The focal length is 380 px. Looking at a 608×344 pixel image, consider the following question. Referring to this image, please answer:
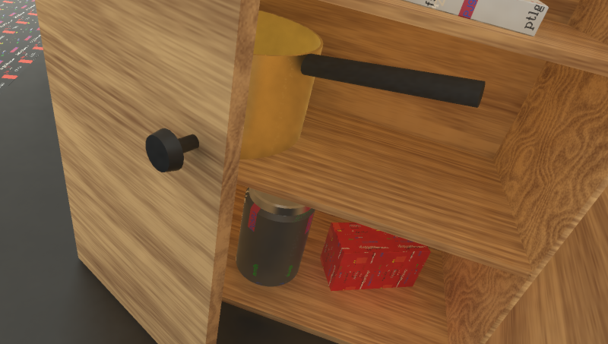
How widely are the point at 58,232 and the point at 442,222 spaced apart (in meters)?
0.50

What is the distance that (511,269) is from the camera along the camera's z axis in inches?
13.95

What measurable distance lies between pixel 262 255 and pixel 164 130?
0.903 feet

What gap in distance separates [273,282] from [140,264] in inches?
7.06

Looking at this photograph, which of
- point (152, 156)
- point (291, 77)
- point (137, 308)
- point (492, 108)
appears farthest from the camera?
point (492, 108)

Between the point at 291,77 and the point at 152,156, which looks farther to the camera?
the point at 291,77

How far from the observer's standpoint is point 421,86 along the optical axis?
1.070ft

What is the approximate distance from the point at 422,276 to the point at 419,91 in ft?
1.15

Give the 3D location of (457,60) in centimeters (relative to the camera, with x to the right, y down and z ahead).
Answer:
(19.6, -14.3, 48.7)

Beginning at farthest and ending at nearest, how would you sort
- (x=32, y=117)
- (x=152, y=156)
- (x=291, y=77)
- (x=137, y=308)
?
(x=32, y=117) > (x=137, y=308) > (x=291, y=77) > (x=152, y=156)

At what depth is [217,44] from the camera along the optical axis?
8.25 inches

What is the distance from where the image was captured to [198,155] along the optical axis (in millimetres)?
256

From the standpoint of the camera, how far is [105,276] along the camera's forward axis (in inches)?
17.97

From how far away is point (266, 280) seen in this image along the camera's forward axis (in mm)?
496

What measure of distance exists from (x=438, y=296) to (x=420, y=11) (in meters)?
0.42

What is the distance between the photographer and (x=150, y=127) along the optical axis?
281mm

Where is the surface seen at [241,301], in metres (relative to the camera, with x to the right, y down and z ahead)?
(-0.079, 0.163, 0.482)

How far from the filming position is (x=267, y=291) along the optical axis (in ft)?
1.65

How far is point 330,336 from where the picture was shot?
0.47 m

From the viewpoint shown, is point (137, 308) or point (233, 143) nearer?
point (233, 143)

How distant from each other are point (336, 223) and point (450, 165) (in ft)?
0.56

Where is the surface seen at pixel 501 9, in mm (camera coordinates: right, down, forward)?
(148, -122, 285)
